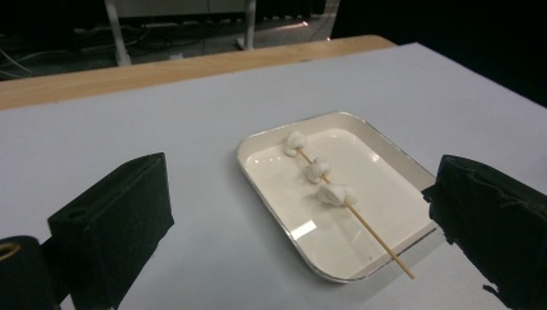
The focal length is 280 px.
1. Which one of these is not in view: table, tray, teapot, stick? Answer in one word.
Teapot
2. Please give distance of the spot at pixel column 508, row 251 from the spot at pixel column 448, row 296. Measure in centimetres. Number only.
16.7
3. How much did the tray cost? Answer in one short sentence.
The photo can't tell me what the tray cost.
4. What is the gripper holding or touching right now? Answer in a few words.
Nothing, it's empty.
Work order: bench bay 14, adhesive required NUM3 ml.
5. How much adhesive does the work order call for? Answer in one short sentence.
The work order calls for NUM3 ml of adhesive.
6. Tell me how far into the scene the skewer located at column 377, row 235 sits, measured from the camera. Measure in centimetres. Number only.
19.8
